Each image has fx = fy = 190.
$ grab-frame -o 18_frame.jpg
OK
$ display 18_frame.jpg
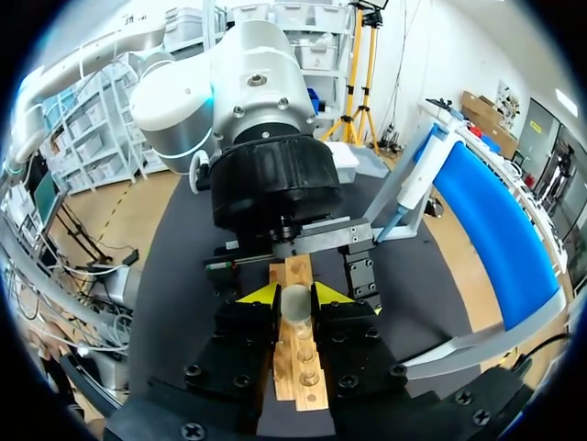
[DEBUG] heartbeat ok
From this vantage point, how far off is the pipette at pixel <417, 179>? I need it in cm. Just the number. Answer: 20
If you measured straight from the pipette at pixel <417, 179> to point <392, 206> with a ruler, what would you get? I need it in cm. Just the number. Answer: 28
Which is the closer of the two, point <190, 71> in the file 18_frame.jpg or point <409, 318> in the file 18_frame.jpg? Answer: point <190, 71> in the file 18_frame.jpg
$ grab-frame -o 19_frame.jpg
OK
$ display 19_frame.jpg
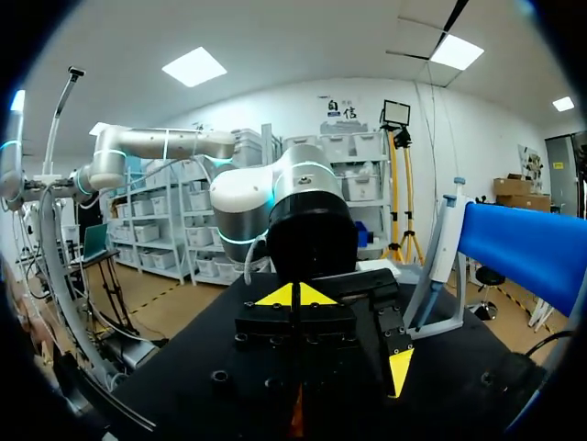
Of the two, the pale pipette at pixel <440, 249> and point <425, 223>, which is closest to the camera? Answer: pale pipette at pixel <440, 249>
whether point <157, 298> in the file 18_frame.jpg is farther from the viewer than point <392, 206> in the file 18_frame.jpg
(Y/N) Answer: N
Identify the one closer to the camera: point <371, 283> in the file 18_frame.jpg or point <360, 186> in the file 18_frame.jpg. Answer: point <371, 283> in the file 18_frame.jpg
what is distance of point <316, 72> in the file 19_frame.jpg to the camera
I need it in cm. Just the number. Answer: 198
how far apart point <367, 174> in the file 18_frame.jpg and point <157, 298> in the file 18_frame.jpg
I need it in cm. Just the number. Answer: 60
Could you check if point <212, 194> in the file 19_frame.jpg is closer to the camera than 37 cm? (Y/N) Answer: Y
